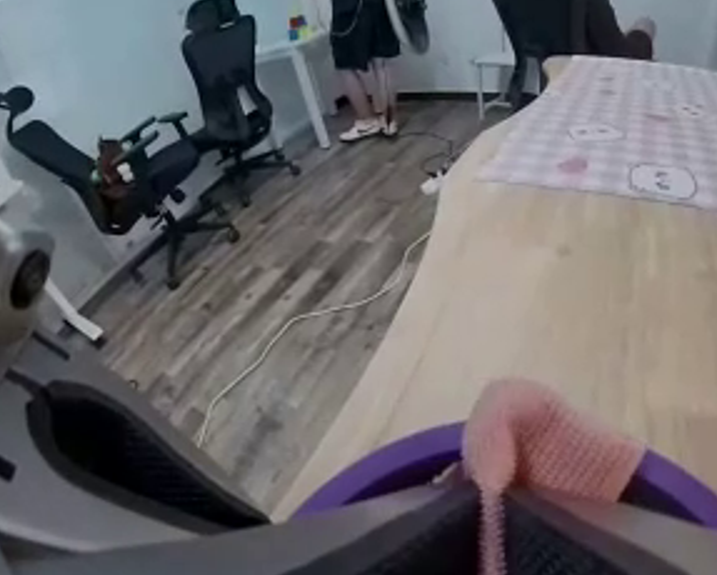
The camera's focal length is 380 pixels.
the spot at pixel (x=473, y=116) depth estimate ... 104 inches
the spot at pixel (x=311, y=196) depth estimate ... 91 inches
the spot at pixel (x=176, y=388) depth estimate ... 58 inches
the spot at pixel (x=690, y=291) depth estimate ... 8 inches
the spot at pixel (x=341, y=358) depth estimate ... 51 inches
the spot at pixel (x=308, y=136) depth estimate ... 127 inches
